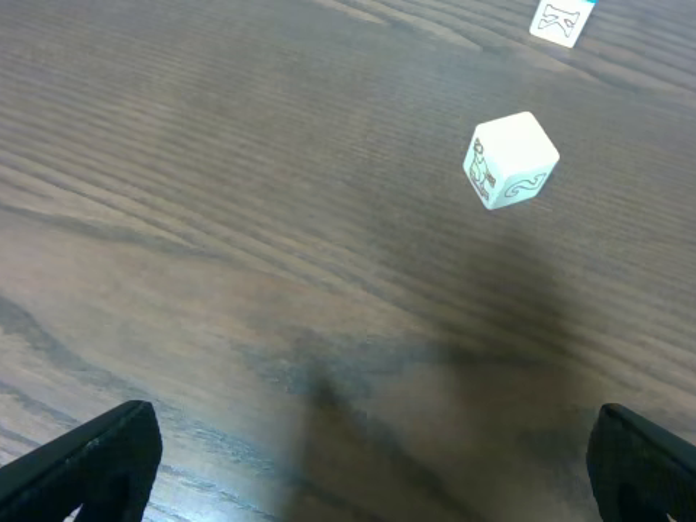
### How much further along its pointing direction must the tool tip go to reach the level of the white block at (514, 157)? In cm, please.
13.7 cm

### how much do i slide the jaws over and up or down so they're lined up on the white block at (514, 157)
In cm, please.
right 6.4 cm, then up 2.2 cm

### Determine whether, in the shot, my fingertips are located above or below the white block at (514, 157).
below

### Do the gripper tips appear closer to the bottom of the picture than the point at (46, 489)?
no

